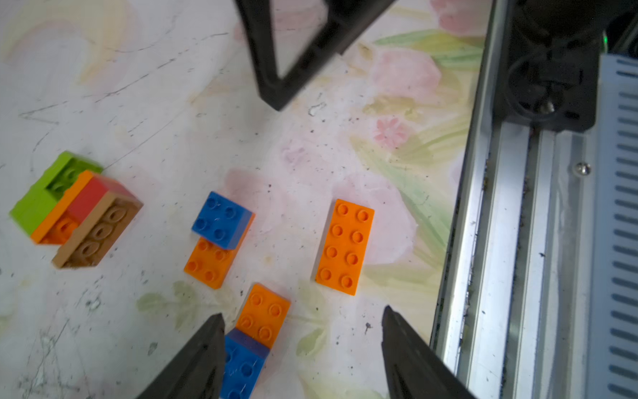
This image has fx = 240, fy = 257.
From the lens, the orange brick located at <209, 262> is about 19 cm away.
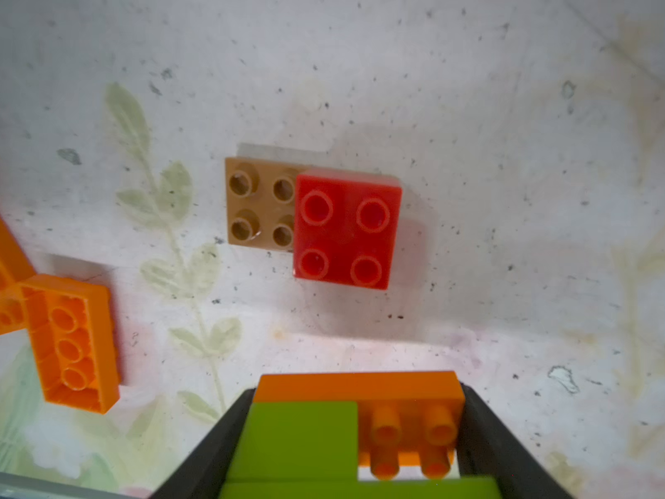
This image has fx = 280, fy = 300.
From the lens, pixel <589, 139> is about 9 cm away.
